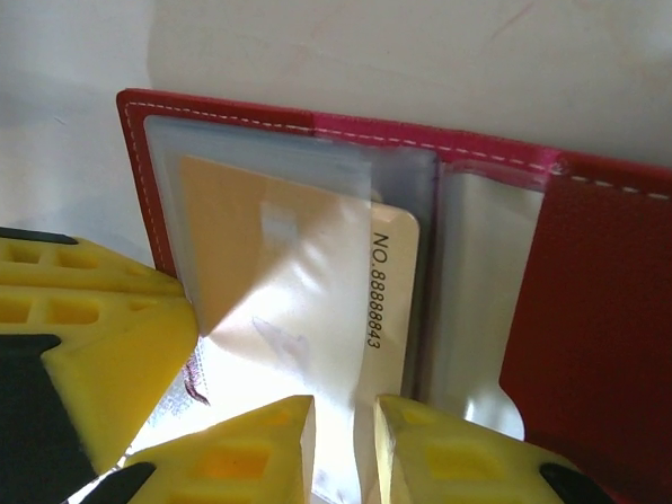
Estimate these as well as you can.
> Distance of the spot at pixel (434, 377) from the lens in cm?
8.7 cm
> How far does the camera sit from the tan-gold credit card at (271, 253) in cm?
9.1 cm
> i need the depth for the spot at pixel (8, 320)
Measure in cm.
9.5 cm
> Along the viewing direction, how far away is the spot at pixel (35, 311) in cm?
9.4 cm
